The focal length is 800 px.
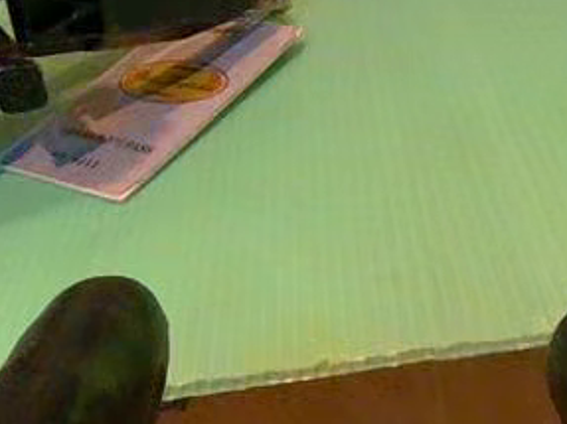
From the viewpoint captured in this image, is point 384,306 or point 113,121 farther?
point 113,121

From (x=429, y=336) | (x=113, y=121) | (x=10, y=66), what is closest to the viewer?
(x=429, y=336)

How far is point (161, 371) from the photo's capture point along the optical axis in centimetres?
10.3

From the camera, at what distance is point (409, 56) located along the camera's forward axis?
0.229 m

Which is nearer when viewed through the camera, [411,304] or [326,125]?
[411,304]

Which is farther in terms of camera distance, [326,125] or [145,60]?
[145,60]

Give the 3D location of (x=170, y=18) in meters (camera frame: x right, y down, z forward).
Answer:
(-0.031, -0.053, 0.225)

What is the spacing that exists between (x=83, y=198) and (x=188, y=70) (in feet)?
0.190

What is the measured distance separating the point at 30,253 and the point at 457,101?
11.2cm

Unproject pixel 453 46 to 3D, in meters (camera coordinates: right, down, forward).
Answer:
(0.047, -0.046, 0.226)

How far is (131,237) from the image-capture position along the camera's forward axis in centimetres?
19.0

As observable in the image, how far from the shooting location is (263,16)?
0.877ft

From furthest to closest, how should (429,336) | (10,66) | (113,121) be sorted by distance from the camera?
(113,121) > (10,66) > (429,336)

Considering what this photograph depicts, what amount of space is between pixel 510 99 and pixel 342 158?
1.73 inches

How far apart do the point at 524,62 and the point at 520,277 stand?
82mm

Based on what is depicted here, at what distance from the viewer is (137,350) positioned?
9.3 centimetres

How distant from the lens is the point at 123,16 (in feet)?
0.701

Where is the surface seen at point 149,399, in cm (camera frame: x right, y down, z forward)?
(-1.6, 2.3, 9.6)

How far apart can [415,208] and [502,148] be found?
0.089ft

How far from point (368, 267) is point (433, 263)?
1.3 centimetres

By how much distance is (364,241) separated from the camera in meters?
0.169

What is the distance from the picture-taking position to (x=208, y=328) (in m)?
0.159

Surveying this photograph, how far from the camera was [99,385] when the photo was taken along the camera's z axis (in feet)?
0.256
